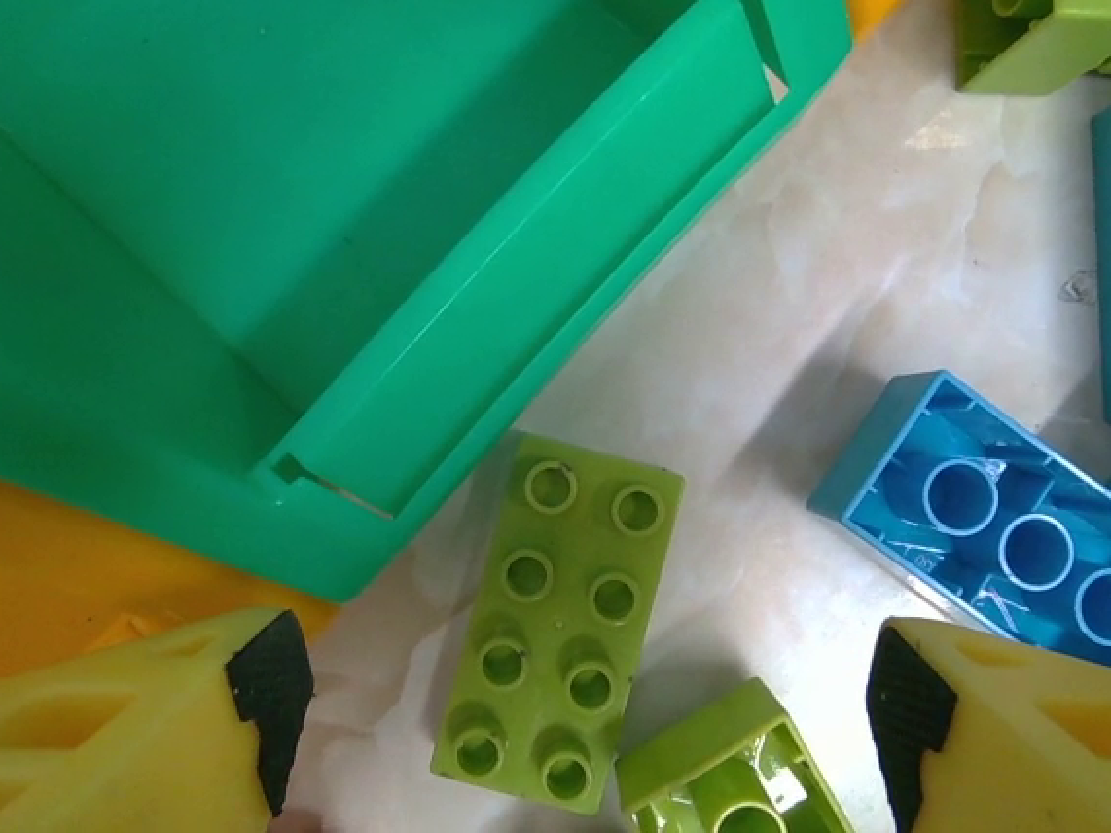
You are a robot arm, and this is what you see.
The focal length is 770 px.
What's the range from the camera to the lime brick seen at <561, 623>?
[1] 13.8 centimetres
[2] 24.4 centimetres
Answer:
[1]
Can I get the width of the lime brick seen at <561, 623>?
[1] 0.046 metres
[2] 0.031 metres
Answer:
[2]
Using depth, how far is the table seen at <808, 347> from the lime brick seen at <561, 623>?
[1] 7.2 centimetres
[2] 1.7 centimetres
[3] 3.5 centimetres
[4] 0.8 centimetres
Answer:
[1]
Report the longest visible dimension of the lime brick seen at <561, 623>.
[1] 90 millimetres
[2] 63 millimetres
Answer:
[2]
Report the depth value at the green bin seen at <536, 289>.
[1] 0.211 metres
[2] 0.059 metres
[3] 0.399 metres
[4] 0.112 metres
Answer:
[4]
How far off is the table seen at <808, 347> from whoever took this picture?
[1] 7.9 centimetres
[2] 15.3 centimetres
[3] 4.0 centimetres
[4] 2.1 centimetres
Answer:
[2]
